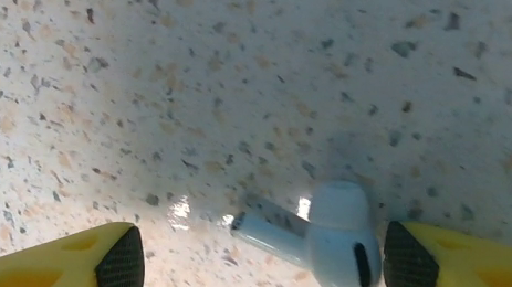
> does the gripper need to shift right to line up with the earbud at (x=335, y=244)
Yes.
